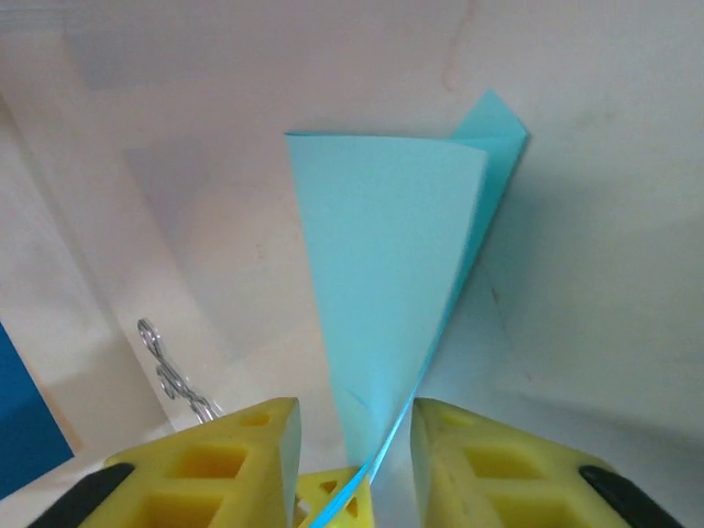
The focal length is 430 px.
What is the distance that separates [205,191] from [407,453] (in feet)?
0.499

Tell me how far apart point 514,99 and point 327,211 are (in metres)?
0.074

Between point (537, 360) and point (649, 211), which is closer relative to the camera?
point (649, 211)

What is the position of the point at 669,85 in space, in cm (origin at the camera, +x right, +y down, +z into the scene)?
(5.0, -2.8, 6.6)

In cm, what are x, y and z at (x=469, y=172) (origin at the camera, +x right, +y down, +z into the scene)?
(2.7, -2.1, 9.9)

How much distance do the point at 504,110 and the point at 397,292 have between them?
0.064 metres

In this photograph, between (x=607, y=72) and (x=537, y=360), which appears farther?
(x=537, y=360)

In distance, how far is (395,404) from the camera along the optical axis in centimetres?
16.1

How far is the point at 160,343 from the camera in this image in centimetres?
46.4

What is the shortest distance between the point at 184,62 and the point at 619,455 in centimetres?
19.9

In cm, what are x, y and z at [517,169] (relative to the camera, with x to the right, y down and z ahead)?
(3.5, -2.0, 9.0)

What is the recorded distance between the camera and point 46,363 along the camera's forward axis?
62.4cm

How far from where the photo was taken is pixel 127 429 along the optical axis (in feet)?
2.181

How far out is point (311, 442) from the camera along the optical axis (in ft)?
0.799

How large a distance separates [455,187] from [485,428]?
2.14 inches

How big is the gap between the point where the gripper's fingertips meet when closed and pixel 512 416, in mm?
52

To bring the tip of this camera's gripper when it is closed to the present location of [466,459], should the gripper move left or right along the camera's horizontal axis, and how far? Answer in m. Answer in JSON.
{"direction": "right", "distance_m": 0.017}

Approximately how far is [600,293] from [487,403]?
52 millimetres

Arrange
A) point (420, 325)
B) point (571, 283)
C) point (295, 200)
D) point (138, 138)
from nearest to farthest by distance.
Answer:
point (571, 283)
point (420, 325)
point (295, 200)
point (138, 138)

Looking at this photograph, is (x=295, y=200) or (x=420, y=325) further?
(x=295, y=200)

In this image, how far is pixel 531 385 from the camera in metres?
0.110

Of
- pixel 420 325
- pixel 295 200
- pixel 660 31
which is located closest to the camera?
pixel 660 31

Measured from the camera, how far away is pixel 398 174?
0.115 metres

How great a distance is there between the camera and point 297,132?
140 millimetres

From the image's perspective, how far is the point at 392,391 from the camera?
159 millimetres

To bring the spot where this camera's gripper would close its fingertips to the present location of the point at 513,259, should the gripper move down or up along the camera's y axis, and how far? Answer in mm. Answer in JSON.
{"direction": "up", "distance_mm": 35}

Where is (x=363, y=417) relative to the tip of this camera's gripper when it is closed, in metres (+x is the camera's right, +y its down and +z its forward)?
(0.005, 0.032, 0.092)
